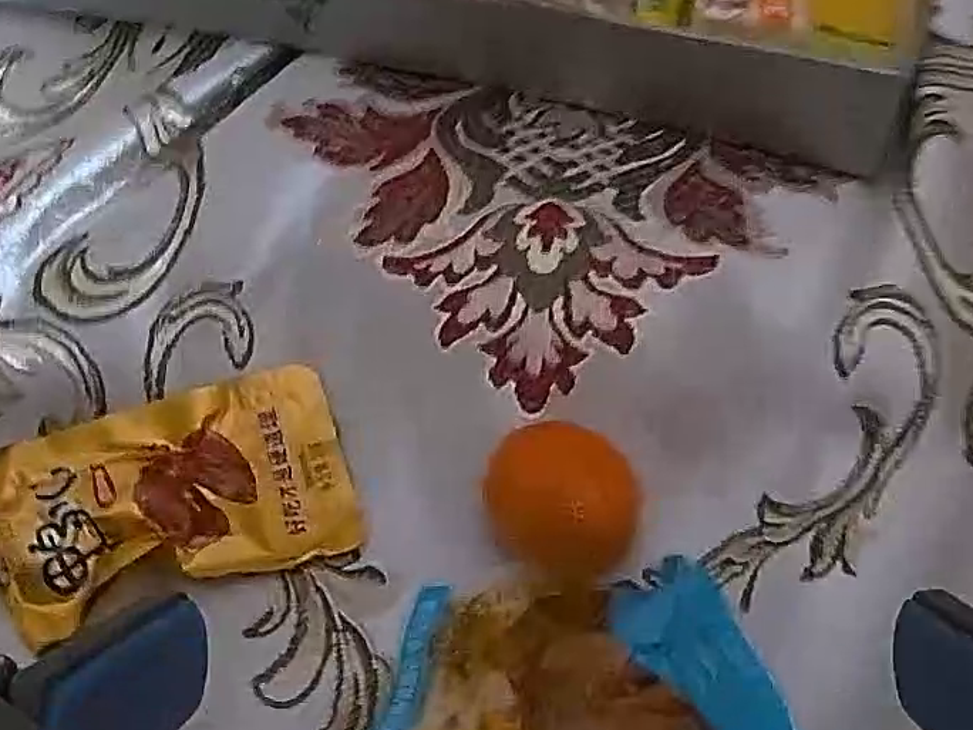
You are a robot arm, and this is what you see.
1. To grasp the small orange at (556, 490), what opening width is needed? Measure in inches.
1.5 inches
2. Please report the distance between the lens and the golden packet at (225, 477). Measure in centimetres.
25.9 centimetres
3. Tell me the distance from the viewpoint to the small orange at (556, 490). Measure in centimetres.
24.3 centimetres
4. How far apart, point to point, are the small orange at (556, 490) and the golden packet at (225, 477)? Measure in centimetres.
8.5 centimetres
